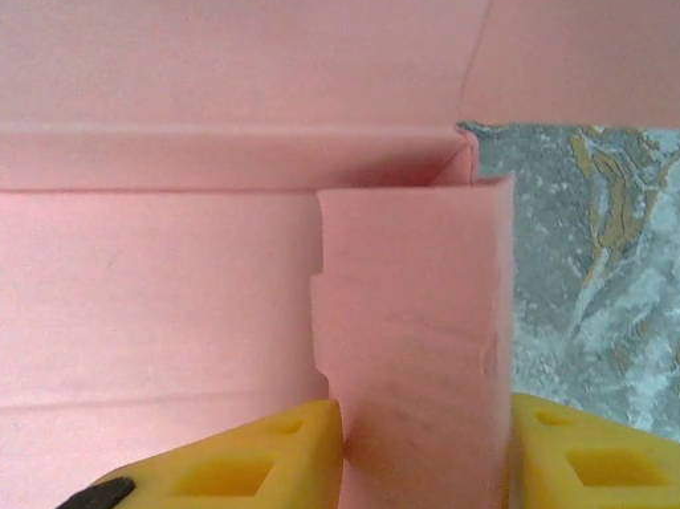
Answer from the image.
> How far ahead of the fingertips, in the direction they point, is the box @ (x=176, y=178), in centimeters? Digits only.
2.4
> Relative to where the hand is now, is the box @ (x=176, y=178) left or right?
left
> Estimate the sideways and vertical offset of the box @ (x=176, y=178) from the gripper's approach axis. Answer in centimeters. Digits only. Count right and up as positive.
-4.7, 3.8
